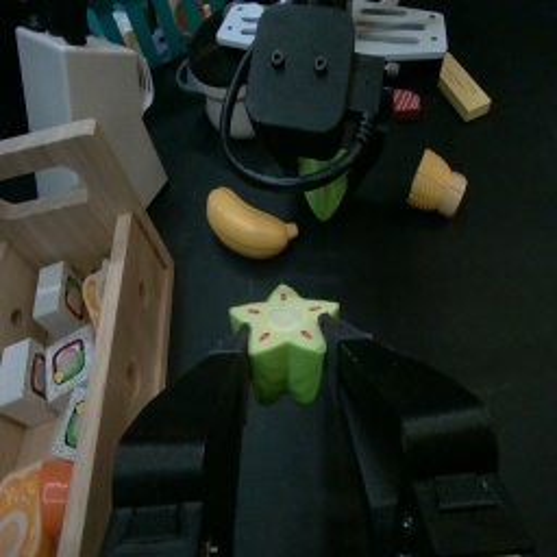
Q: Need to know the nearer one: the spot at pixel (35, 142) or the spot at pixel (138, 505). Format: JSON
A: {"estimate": "spot at pixel (138, 505)"}
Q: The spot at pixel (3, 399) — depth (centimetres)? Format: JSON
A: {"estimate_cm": 23.1}
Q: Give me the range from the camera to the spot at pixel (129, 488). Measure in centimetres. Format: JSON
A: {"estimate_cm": 6.9}
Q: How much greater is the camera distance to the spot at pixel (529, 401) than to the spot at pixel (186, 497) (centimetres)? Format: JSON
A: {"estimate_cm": 14.7}
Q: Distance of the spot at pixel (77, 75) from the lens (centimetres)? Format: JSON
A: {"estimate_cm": 26.4}
